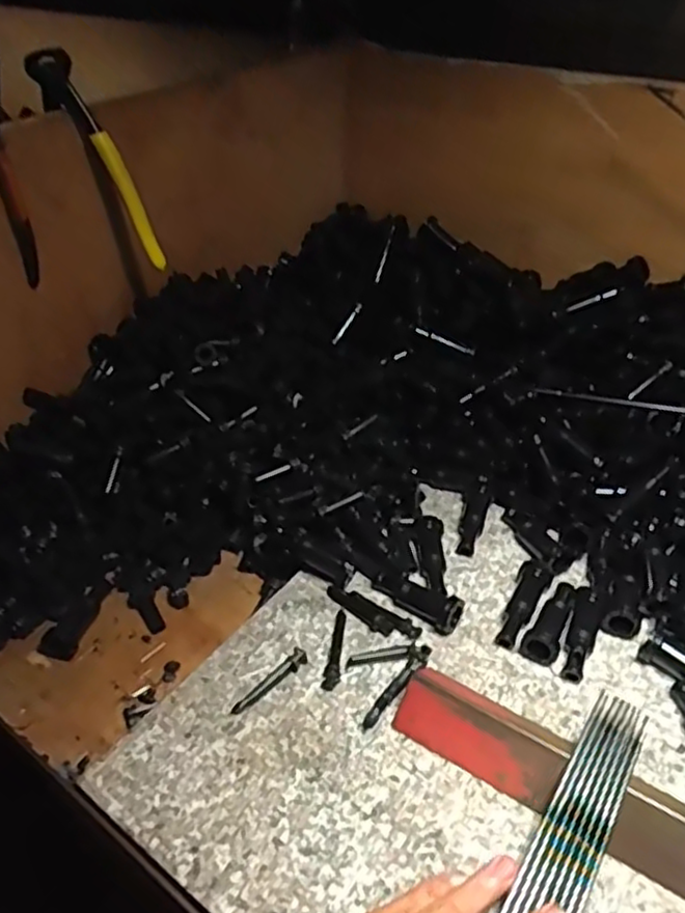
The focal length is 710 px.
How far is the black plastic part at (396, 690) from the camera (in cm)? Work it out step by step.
Opposite edges: (427, 646), (366, 730)
Real size ≈ 6.5 cm
Size in pixels = sqrt((427 - 366)^2 + (730 - 646)^2) = 104 px
Depth = focal length * real size / size in pixels = 710 * 6.5 / 104 = 44.4 cm
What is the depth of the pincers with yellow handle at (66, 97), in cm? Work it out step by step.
Opposite edges: (40, 49), (158, 270)
Real size ≈ 18.9 cm
Size in pixels = sqrt((158 - 40)^2 + (270 - 49)^2) = 251 px
Depth = focal length * real size / size in pixels = 710 * 18.9 / 251 = 53.5 cm
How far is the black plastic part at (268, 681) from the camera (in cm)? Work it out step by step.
Opposite edges: (235, 715), (303, 650)
Real size ≈ 5.9 cm
Size in pixels = sqrt((303 - 235)^2 + (715 - 650)^2) = 94 px
Depth = focal length * real size / size in pixels = 710 * 5.9 / 94 = 44.6 cm
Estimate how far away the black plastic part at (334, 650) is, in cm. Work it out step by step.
Opposite edges: (342, 610), (327, 691)
Real size ≈ 5.5 cm
Size in pixels = sqrt((342 - 327)^2 + (691 - 610)^2) = 82 px
Depth = focal length * real size / size in pixels = 710 * 5.5 / 82 = 47.6 cm
